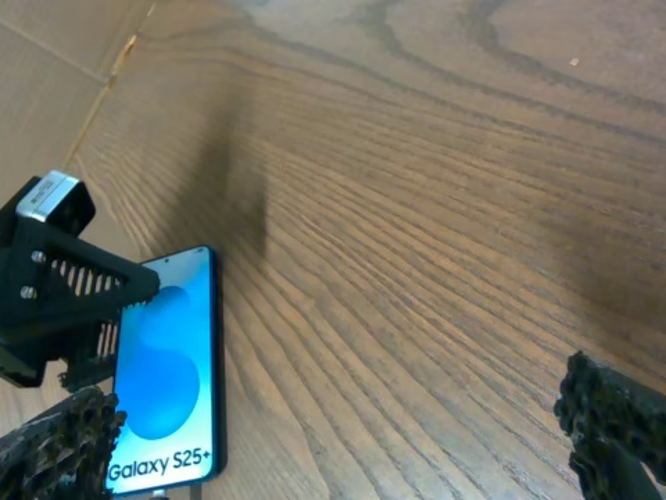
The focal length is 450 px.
Operator: For this image, determine the depth of the surface at (132, 134). Roughly is fine.
Robot: about 54 cm
Operator: For this image, determine the depth of the surface at (322, 307). Roughly is fine.
Robot: about 25 cm
Operator: For this image, determine the depth of the surface at (197, 29). Roughly is fine.
Robot: about 51 cm
Operator: For this image, determine the depth of the surface at (176, 442). Roughly is fine.
Robot: about 27 cm
